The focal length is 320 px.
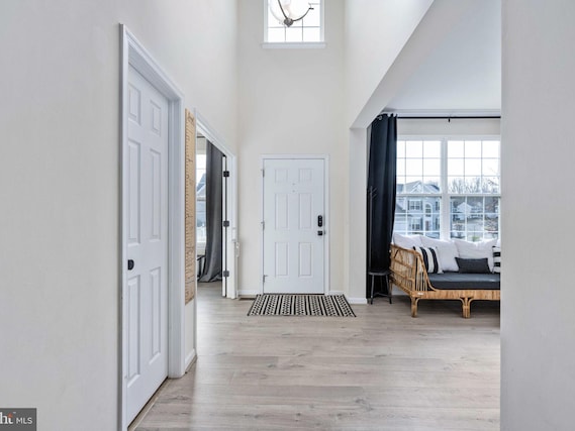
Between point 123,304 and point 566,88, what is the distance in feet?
5.93

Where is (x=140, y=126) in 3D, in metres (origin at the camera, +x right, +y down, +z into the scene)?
(-0.85, -0.51, 1.87)

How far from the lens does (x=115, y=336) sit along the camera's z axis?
147 cm

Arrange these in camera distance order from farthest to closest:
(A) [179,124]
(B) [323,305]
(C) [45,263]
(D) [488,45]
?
(B) [323,305], (D) [488,45], (A) [179,124], (C) [45,263]

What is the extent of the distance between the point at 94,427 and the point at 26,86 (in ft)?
4.21

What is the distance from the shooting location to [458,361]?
2.57 meters

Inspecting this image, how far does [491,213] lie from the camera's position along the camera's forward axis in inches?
186

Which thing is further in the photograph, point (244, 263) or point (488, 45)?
point (244, 263)

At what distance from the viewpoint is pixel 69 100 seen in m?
1.15

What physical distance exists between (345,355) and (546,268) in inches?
79.0

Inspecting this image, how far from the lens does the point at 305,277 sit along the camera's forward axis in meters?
4.65

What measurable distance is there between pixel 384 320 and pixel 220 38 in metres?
3.61

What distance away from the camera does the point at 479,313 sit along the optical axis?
391cm

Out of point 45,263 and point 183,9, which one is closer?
point 45,263

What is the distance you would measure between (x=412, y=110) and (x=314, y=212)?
202cm

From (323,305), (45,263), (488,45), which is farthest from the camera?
(323,305)

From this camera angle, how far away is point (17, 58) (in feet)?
3.06

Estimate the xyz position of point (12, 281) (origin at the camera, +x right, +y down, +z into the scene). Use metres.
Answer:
(-0.78, 0.19, 0.92)

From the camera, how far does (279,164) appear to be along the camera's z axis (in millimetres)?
4646

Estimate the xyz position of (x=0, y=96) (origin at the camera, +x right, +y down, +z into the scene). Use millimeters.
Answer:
(-774, -322, 876)

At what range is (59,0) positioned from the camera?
3.59 ft

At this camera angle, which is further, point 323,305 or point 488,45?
point 323,305

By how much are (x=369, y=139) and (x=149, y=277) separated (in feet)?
12.2
